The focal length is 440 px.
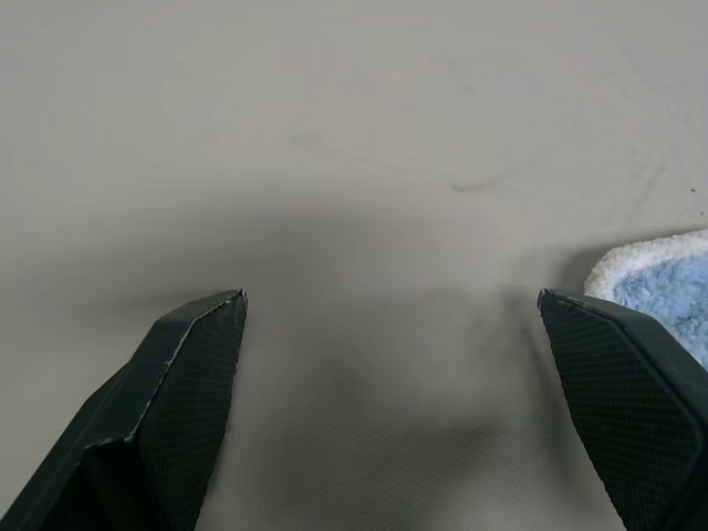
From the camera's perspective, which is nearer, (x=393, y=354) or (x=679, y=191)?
(x=393, y=354)

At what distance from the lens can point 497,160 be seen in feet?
0.48

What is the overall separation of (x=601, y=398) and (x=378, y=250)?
65 mm

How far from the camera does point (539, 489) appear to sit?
92 mm

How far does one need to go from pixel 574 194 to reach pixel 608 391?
85mm

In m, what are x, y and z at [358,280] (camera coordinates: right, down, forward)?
(0.001, 0.003, 0.116)

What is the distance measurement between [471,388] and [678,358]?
0.153ft

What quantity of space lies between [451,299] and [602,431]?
0.05m

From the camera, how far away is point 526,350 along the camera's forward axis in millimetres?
109

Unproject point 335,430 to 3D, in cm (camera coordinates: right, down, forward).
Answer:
(-0.4, 3.6, 9.7)

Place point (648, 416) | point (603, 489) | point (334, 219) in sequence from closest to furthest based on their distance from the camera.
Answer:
point (648, 416), point (603, 489), point (334, 219)

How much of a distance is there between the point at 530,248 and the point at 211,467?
10.0 cm

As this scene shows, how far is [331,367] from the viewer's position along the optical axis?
10.3cm

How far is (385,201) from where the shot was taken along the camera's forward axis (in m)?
0.13

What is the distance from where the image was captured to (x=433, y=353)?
10.7cm

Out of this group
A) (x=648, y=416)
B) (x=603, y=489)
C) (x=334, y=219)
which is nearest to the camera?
(x=648, y=416)

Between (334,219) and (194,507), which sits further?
(334,219)

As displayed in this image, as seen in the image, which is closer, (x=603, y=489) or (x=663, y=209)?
(x=603, y=489)

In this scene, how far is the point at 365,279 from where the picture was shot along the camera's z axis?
117 millimetres

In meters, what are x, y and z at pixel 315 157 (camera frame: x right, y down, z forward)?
(-0.012, -0.035, 0.138)

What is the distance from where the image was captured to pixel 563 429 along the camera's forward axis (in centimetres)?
10.0

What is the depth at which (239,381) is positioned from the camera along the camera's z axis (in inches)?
3.91

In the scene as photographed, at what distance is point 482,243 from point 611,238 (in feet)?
0.13
